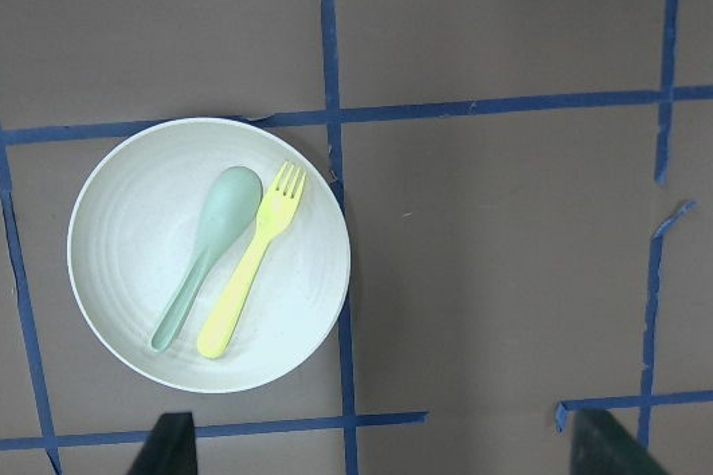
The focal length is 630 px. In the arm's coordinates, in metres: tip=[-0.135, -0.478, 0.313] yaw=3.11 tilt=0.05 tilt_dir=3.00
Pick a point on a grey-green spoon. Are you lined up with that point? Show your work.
Grey-green spoon: pixel (228, 209)
Going straight down, the gripper lands at: (343, 242)
Error right in the image ≈ -0.081 m
Error up in the image ≈ 0.023 m
Image right, in the arm's axes = (cos(yaw), sin(yaw)) = (cos(3.11), sin(3.11)) = (-1.000, 0.032)
Image up, in the arm's axes = (-sin(yaw), cos(yaw)) = (-0.032, -1.000)
Move = error right × image right + error up × image up = -0.081 × (-1.000, 0.032) + 0.023 × (-0.032, -1.000) = (0.080, -0.026) m
Goal = tip + move = (-0.135, -0.478) + (0.080, -0.026) = (-0.055, -0.504) m
Length of the move = √(0.080² + (-0.026)²) = 0.084 m
Lined up (within 0.02 m)? 0.084 ≥ 0.02, so no
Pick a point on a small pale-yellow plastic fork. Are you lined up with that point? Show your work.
Small pale-yellow plastic fork: pixel (279, 203)
Going straight down, the gripper lands at: (343, 242)
Error right in the image ≈ -0.045 m
Error up in the image ≈ 0.028 m
Image right, in the arm's axes = (cos(yaw), sin(yaw)) = (cos(3.11), sin(3.11)) = (-1.000, 0.032)
Image up, in the arm's axes = (-sin(yaw), cos(yaw)) = (-0.032, -1.000)
Move = error right × image right + error up × image up = -0.045 × (-1.000, 0.032) + 0.028 × (-0.032, -1.000) = (0.044, -0.029) m
Goal = tip + move = (-0.135, -0.478) + (0.044, -0.029) = (-0.091, -0.507) m
Length of the move = √(0.044² + (-0.029)²) = 0.053 m
Lined up (within 0.02 m)? 0.053 ≥ 0.02, so no
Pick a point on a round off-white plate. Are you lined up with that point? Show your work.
Round off-white plate: pixel (130, 239)
Going straight down, the gripper lands at: (343, 242)
Error right in the image ≈ -0.156 m
Error up in the image ≈ 0.002 m
Image right, in the arm's axes = (cos(yaw), sin(yaw)) = (cos(3.11), sin(3.11)) = (-1.000, 0.032)
Image up, in the arm's axes = (-sin(yaw), cos(yaw)) = (-0.032, -1.000)
Move = error right × image right + error up × image up = -0.156 × (-1.000, 0.032) + 0.002 × (-0.032, -1.000) = (0.156, -0.007) m
Goal = tip + move = (-0.135, -0.478) + (0.156, -0.007) = (0.021, -0.485) m
Length of the move = √(0.156² + (-0.007)²) = 0.156 m
Lined up (within 0.02 m)? 0.156 ≥ 0.02, so no
